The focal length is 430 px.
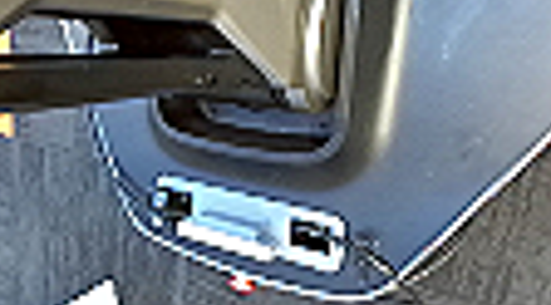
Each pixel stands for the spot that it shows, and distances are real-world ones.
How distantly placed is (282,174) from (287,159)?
0.094ft

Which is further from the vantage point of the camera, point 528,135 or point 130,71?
point 528,135

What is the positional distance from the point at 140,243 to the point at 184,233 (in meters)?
0.548

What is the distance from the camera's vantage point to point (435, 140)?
37.2 centimetres

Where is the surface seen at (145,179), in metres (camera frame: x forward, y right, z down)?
(0.503, -0.157, 0.033)

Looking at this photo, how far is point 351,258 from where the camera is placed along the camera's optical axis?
411 mm

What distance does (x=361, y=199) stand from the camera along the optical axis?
40.2 cm

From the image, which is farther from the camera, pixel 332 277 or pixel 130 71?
pixel 332 277

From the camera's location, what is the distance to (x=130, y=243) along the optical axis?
95.4 centimetres

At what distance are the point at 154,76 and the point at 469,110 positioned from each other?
0.838 feet

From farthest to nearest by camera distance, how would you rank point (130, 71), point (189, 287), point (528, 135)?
1. point (189, 287)
2. point (528, 135)
3. point (130, 71)

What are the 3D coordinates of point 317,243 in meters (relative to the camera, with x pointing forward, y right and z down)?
(0.420, 0.039, 0.087)

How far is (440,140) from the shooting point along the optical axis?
371 millimetres

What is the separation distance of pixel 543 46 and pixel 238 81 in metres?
0.228

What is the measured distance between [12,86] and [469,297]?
0.686 metres

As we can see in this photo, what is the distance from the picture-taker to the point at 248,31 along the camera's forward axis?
0.276m

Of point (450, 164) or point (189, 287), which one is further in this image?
point (189, 287)

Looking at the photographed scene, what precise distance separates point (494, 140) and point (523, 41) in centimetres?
7.6

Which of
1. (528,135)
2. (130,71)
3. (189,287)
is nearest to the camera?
(130,71)

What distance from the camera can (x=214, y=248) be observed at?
1.516 ft

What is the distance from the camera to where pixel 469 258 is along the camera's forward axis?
659 millimetres

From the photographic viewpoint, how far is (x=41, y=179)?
1044mm

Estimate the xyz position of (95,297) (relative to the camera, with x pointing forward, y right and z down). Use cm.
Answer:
(86.3, -37.4, 30.3)
